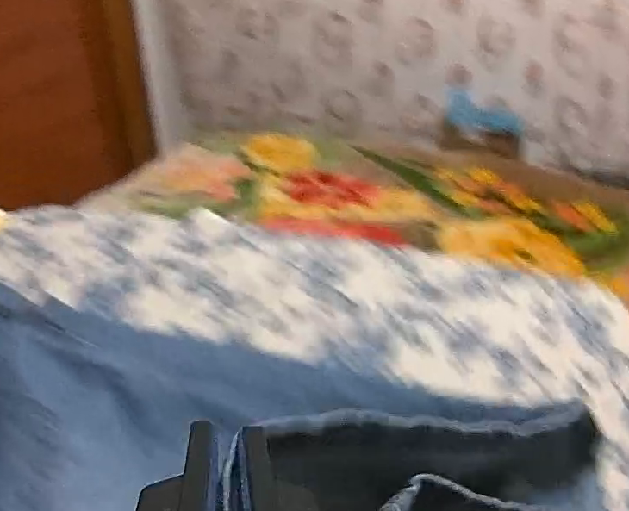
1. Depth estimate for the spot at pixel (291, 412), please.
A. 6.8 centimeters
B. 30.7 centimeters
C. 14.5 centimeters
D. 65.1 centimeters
B. 30.7 centimeters
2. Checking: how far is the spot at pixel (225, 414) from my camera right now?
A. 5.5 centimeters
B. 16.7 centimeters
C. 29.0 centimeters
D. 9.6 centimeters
C. 29.0 centimeters
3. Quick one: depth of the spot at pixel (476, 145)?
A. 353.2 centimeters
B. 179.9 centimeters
B. 179.9 centimeters
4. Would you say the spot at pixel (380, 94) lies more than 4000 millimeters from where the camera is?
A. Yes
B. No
B. No
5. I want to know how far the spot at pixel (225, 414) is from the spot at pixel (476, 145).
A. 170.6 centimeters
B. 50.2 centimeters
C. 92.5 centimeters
A. 170.6 centimeters
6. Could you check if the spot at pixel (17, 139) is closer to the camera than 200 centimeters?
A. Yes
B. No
A. Yes
